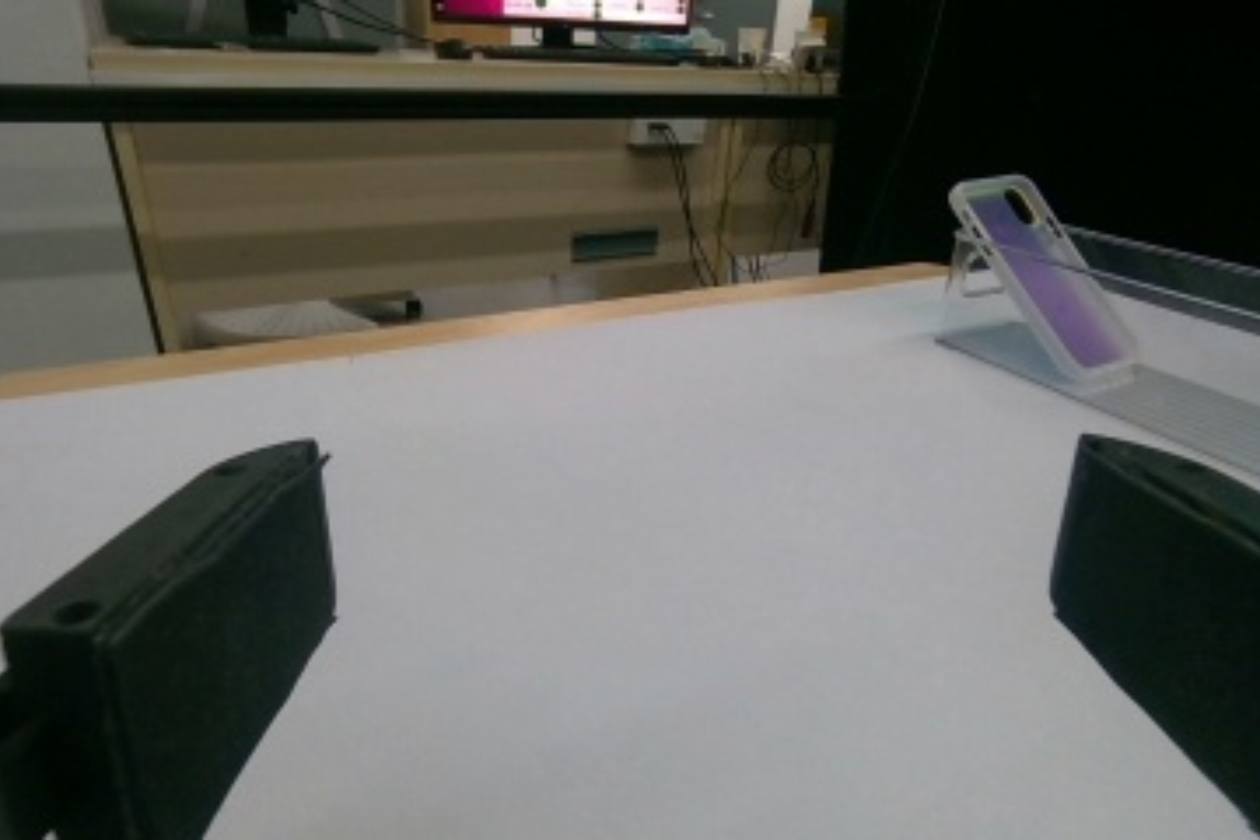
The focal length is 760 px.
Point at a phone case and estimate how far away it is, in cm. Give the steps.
Position in the image: (1009, 218)
Endpoints: (981, 181), (1113, 379)
Size in pixels = sqrt((1113 - 981)^2 + (379 - 181)^2) = 238 px
True size: about 15.3 cm
Distance from the camera = focal length * true size / size in pixels = 760 * 15.3 / 238 = 48.9 cm
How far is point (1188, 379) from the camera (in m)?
0.453
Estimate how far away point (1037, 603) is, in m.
0.265
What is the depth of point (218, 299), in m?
1.353
